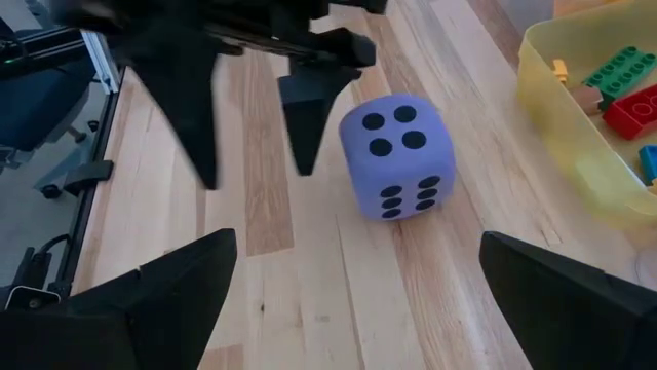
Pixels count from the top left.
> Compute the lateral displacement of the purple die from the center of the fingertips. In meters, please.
Best guess: 0.040 m right.
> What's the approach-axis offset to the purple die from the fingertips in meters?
0.143 m forward.
